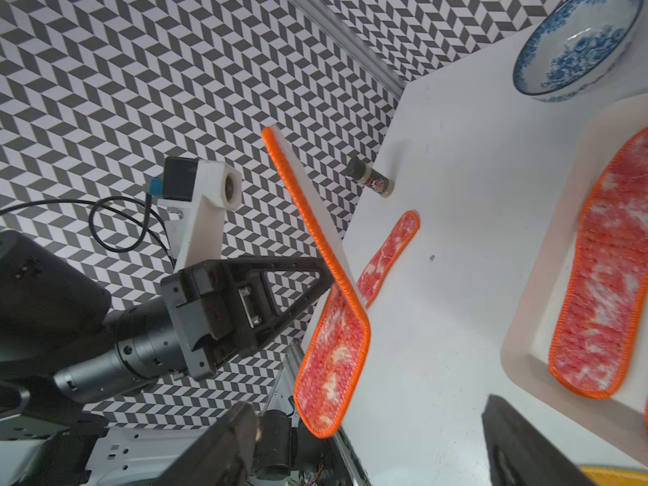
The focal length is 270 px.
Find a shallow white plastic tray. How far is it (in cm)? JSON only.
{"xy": [614, 417], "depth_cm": 21.6}
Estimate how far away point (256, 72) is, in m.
0.574
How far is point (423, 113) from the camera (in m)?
0.576
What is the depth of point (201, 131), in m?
0.552
